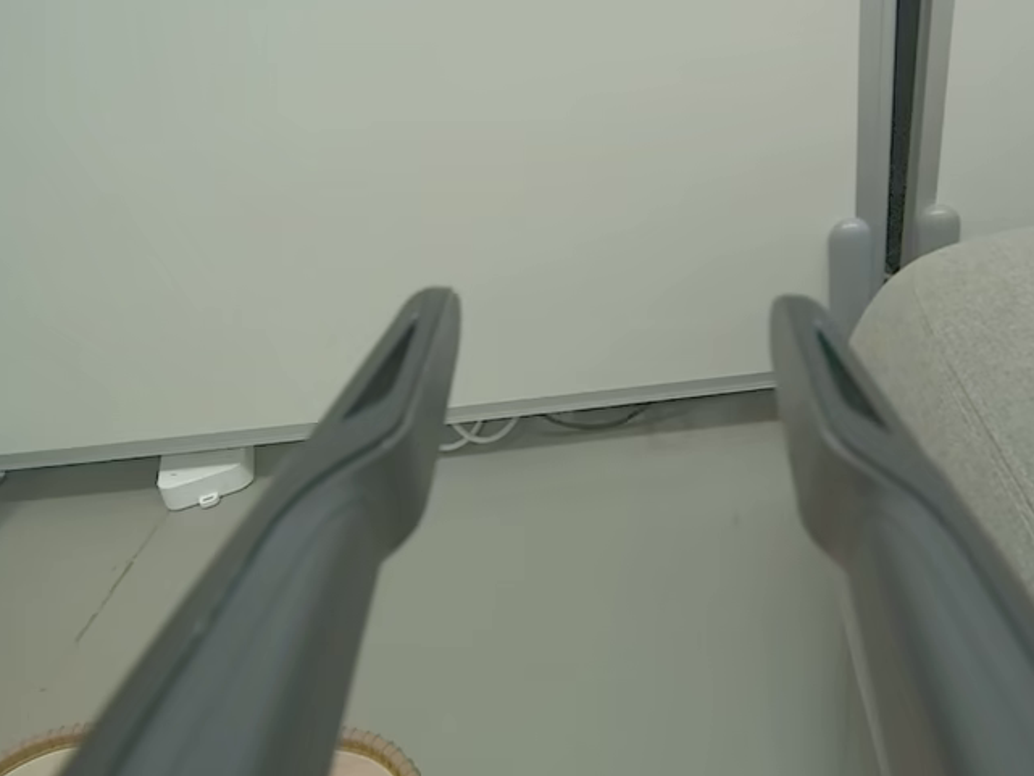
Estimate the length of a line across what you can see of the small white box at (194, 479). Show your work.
Actual size ≈ 9.8 cm
Endpoints: (157, 484), (251, 474)
Size in the image = sqrt((251 - 157)^2 + (484 - 474)^2) = 95 px
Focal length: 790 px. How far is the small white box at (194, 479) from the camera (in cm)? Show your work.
Distance = focal length * actual size / size in the image = 790 * 9.8 / 95 = 81.5 cm
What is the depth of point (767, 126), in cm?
67.9
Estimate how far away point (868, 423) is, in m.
0.080
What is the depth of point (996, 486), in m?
0.308
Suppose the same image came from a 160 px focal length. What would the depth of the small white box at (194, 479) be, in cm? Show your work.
Distance = focal length * actual size / size in the image = 160 * 9.8 / 95 = 16.5 cm
